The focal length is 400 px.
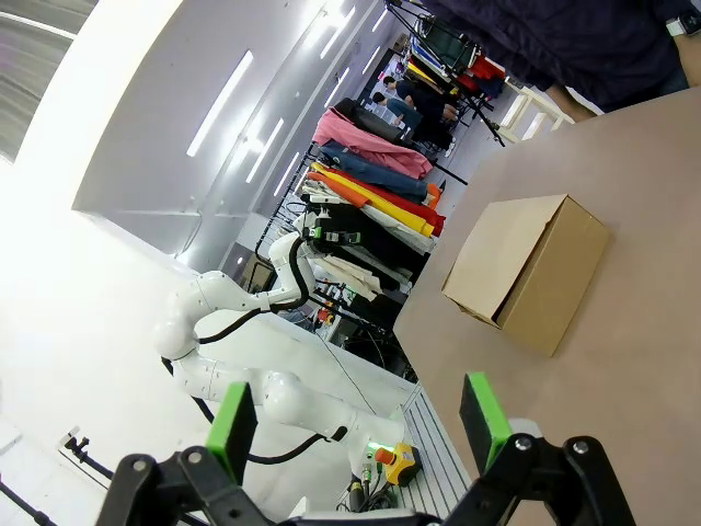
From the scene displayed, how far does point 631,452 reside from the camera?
0.26 metres

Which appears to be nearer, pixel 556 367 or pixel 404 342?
pixel 556 367

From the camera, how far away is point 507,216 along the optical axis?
55.8 cm

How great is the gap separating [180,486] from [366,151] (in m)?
2.24

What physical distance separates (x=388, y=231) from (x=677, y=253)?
185.1 cm

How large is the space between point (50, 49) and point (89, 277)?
154.7 cm

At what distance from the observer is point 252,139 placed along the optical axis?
470.3cm

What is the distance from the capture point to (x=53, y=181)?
1.90 metres

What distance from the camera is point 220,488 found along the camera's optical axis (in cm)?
8.6

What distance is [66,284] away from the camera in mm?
1878

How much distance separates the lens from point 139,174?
2.62m

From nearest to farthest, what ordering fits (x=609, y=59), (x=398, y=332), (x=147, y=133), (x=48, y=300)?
1. (x=609, y=59)
2. (x=398, y=332)
3. (x=48, y=300)
4. (x=147, y=133)

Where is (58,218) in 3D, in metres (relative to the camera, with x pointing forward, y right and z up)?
(1.914, -1.761, 0.307)

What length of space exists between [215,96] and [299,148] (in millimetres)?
3082

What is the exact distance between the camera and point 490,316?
448mm

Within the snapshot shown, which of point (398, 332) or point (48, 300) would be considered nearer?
point (398, 332)

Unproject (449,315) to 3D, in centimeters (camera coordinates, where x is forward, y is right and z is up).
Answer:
(82.3, 20.8, -9.6)

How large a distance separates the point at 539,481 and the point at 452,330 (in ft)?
2.31

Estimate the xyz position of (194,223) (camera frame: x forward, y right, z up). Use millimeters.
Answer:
(4306, -1810, 538)

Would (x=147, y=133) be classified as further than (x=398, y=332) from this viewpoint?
Yes

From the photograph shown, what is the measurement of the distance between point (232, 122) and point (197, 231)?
4.689 ft

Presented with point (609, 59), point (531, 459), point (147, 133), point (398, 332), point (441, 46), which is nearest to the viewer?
point (531, 459)

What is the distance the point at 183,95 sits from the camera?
2.62 metres
